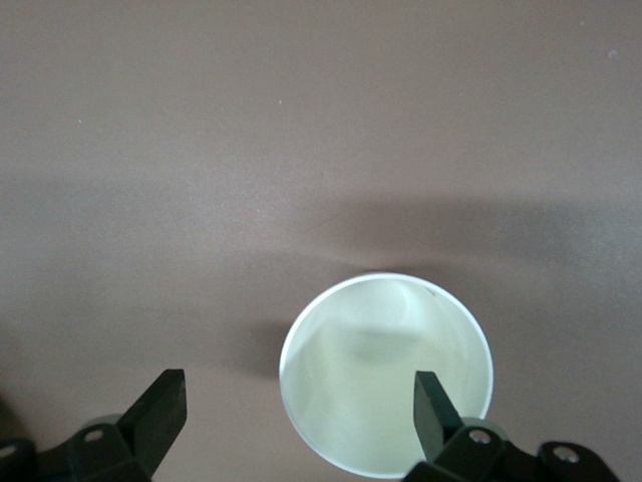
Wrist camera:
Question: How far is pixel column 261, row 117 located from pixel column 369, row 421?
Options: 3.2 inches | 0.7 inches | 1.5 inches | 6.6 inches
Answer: 6.6 inches

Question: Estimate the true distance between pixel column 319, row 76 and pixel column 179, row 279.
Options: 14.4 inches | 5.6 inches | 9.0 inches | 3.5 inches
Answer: 5.6 inches

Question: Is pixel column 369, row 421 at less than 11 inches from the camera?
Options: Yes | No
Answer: Yes

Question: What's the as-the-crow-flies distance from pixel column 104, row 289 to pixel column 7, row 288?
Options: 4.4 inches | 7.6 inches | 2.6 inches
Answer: 2.6 inches

